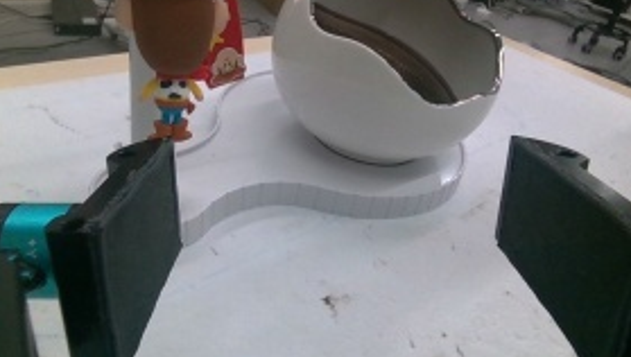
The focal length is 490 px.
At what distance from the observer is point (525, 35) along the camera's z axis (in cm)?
338.4

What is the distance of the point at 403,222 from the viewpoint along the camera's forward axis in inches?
10.86

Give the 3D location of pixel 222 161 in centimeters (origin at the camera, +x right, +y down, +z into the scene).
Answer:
(-5.1, -0.9, 26.6)

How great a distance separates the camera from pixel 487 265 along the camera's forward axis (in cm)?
26.0

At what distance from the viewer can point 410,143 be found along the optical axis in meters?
0.262

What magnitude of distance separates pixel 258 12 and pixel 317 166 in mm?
2415

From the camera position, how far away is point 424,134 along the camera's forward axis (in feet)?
0.841

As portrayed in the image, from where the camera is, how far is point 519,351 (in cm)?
21.8

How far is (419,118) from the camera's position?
0.246 meters

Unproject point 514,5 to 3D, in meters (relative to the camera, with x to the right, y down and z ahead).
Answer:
(1.526, -1.333, 3.785)

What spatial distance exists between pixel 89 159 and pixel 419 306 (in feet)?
0.619

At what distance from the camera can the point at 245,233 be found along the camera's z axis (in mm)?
243

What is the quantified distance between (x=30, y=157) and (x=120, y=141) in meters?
0.048

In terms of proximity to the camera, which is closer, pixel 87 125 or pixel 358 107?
pixel 358 107

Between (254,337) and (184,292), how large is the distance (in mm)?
36

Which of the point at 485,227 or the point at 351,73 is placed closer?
the point at 351,73

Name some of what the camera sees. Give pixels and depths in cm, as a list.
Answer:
- bowl (387, 77): 23.4 cm

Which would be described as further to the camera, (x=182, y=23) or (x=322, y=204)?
(x=322, y=204)
